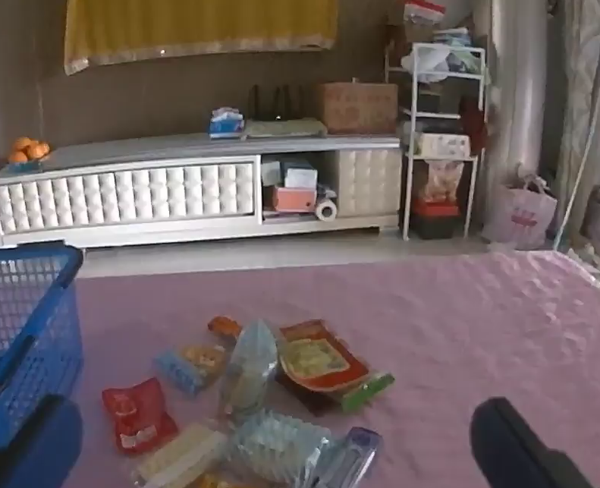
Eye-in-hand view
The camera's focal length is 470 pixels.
1. distance from camera to pixel x=333, y=50?
In this image, the depth of pixel x=333, y=50 is roughly 1.94 m.
2. depth of pixel x=472, y=240
The distance from the camera to pixel x=472, y=240 comes out to 1.91 m.
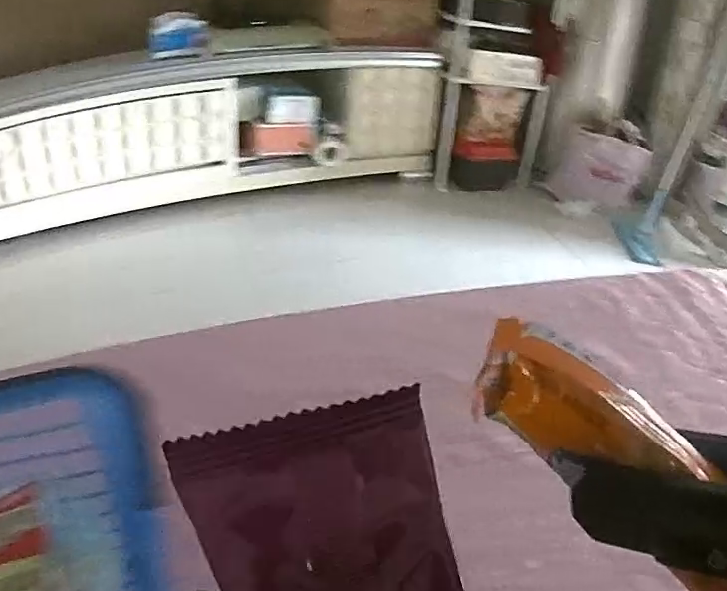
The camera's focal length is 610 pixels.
3. distance from camera to pixel x=28, y=264?
In this image, the depth of pixel x=28, y=264 is roughly 1.40 m.
4. depth of pixel x=404, y=235
The distance from the camera to pixel x=404, y=235 comes out to 1.60 m.
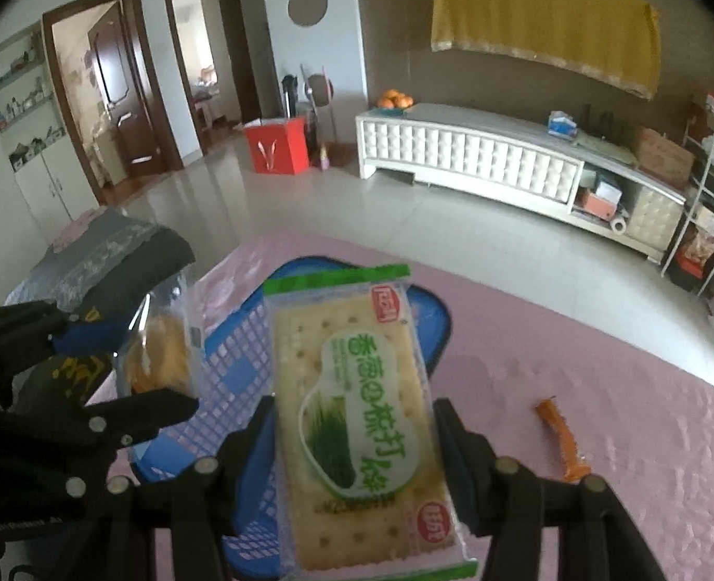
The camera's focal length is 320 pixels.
5. distance from camera to pixel x=459, y=87?
In this image, the depth of pixel x=459, y=87 is roughly 1.42 m.
6. depth of pixel x=353, y=448
The distance from the camera to pixel x=353, y=448 comes out to 0.09 m.
